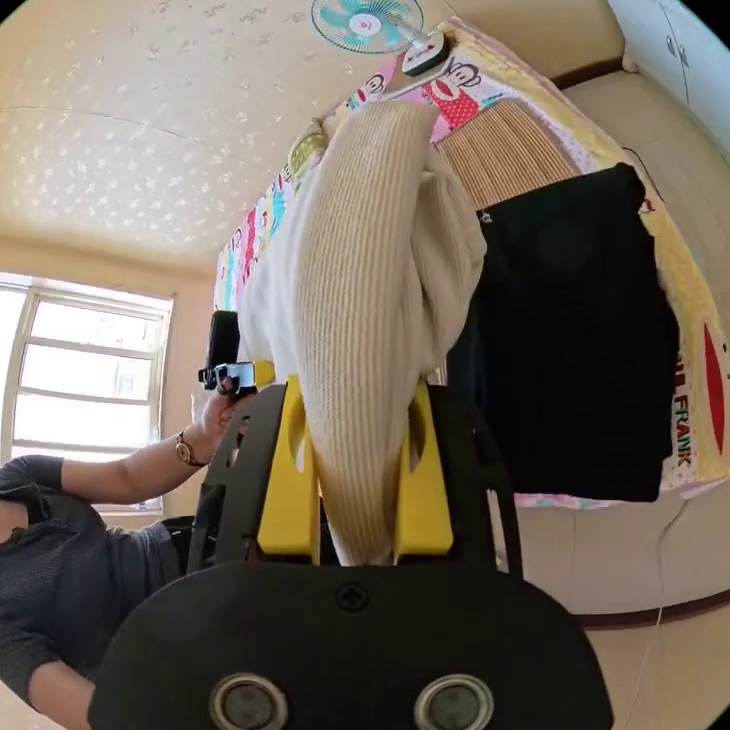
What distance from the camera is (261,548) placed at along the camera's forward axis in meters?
0.056

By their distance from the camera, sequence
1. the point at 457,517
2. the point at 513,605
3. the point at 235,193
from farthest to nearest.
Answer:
the point at 235,193 → the point at 457,517 → the point at 513,605

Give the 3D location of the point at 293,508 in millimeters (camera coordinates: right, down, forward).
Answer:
(-18, 36, 64)

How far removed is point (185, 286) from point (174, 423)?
112.4 cm

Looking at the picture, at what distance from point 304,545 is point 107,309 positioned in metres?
2.667

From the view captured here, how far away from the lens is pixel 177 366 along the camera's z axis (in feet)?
6.178

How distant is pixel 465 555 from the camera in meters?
0.054

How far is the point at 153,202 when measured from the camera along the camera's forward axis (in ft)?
4.384

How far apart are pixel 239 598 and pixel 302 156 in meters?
1.462

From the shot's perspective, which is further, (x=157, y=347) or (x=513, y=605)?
(x=157, y=347)

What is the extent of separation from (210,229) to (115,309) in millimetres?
1063

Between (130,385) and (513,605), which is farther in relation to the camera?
(130,385)

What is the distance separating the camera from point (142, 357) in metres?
1.799

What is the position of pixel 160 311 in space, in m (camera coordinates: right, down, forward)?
(-1.703, -0.476, 1.958)

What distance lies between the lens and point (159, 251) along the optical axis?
1727 mm

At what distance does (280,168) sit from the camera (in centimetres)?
132.2

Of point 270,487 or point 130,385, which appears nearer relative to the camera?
point 270,487

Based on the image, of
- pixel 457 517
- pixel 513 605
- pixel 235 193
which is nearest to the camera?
pixel 513 605

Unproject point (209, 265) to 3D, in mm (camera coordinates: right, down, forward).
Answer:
(-1239, -821, 1985)

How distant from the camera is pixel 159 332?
1.943m

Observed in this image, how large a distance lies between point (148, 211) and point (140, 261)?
53.1 cm

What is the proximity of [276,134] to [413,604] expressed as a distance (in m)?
1.694

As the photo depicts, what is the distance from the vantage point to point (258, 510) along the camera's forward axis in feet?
0.206
